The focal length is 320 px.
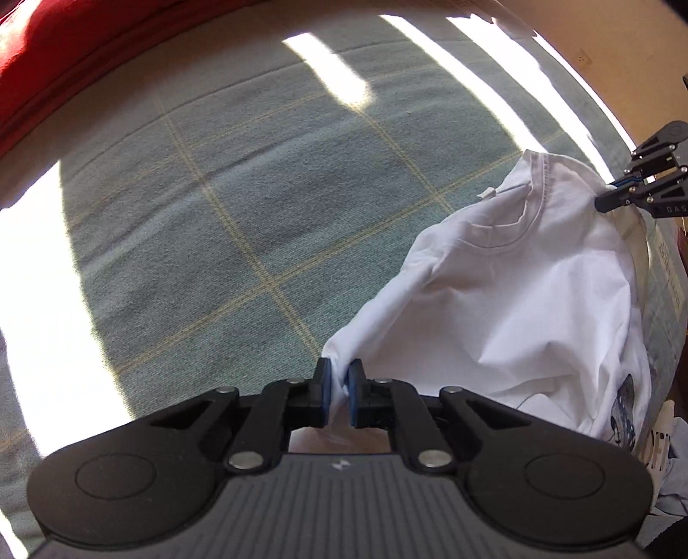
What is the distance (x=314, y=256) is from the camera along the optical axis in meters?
0.233

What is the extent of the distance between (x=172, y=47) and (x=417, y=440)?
18.05 inches

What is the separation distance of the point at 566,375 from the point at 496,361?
62 mm

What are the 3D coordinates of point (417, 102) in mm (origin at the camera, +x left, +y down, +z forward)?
(-80, -195, 287)

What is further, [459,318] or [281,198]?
[281,198]

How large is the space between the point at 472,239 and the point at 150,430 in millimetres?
196

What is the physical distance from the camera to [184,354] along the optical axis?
0.206 metres

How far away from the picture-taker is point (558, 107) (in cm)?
34.8

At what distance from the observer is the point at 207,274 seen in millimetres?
221

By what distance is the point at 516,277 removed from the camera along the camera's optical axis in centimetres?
20.8

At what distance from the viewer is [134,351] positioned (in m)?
0.201

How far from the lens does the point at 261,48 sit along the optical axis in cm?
28.5

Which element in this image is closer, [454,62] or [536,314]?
[536,314]

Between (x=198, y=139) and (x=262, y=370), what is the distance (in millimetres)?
209

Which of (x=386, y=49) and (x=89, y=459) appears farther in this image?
(x=386, y=49)

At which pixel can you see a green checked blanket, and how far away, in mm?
(236, 206), 235 mm

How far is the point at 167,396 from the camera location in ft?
0.646

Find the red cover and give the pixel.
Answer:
[64,51]

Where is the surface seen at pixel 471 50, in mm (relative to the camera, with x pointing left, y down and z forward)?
(-192, -349, 342)

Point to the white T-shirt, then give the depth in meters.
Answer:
[516, 301], 0.206 meters
